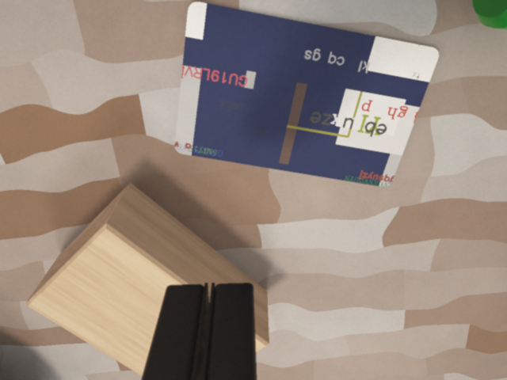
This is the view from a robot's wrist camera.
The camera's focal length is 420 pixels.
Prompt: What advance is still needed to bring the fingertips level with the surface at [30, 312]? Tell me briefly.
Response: The gripper's remaining advance to be level with the surface at [30, 312] is 7.5 centimetres.

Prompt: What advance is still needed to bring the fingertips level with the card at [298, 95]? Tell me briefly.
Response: The gripper's remaining advance to be level with the card at [298, 95] is 6.4 centimetres.

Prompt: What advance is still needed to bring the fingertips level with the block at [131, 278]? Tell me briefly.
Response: The gripper's remaining advance to be level with the block at [131, 278] is 3.8 centimetres.

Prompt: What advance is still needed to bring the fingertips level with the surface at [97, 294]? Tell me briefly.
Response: The gripper's remaining advance to be level with the surface at [97, 294] is 3.9 centimetres.

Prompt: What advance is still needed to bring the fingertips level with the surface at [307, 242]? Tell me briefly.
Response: The gripper's remaining advance to be level with the surface at [307, 242] is 6.9 centimetres.

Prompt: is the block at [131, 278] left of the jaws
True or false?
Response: true

